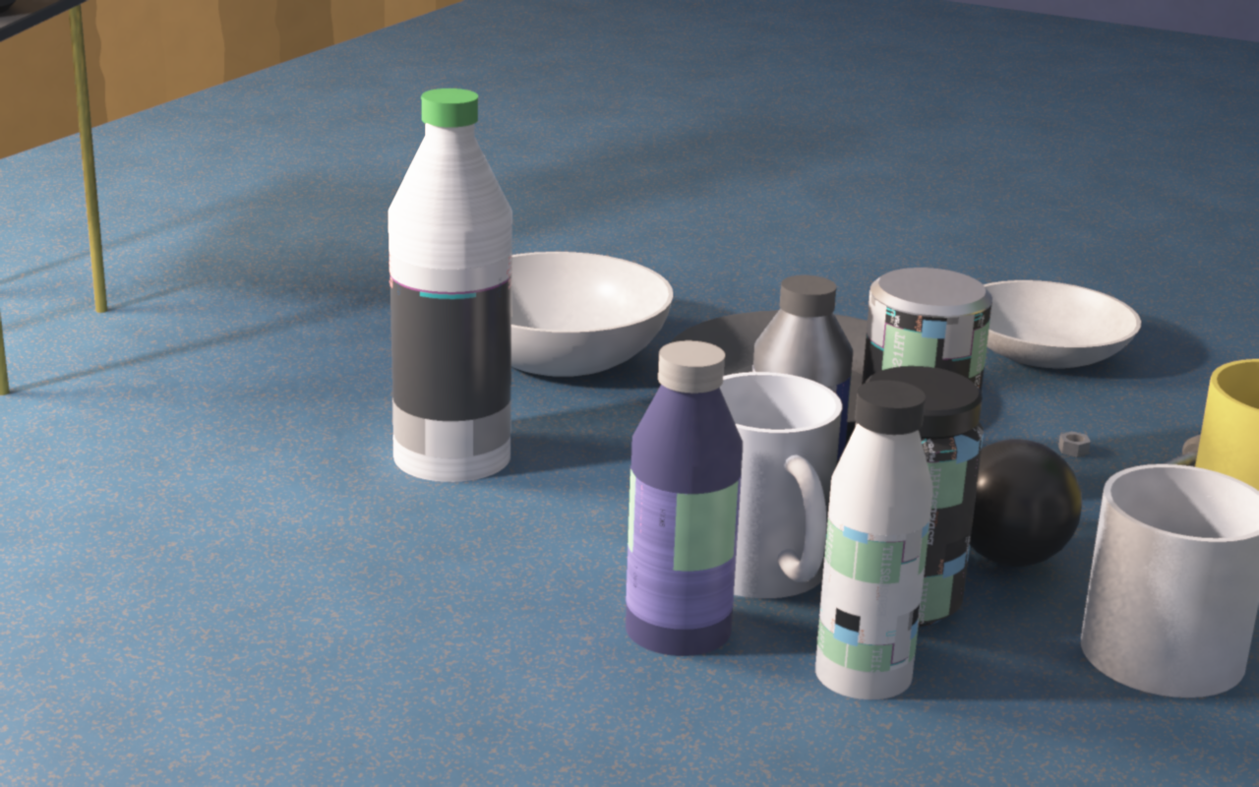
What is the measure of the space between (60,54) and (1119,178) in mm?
2090

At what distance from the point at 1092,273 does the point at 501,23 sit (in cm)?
89.7

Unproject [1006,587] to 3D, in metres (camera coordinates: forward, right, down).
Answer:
(0.961, 0.195, 0.100)

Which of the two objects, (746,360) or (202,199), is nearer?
(746,360)

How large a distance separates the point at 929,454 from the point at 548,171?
76.7cm

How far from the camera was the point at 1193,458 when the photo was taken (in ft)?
3.53

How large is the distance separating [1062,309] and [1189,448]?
0.22m

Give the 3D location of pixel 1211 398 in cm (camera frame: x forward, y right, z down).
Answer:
(101.1, 31.6, 0.3)

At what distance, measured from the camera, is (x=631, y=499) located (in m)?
0.88

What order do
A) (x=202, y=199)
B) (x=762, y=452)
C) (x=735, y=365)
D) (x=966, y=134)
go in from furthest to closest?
(x=966, y=134)
(x=202, y=199)
(x=735, y=365)
(x=762, y=452)

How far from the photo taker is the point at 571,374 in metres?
1.17

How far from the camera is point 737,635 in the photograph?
910 millimetres

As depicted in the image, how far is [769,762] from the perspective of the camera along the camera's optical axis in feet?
2.67

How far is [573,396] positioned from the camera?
3.808ft

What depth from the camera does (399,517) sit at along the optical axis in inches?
39.70

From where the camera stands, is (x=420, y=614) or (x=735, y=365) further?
(x=735, y=365)

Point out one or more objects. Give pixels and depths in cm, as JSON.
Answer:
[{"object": "bottle", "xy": [684, 508], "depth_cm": 85.8}]

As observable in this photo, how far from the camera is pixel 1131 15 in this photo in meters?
2.16
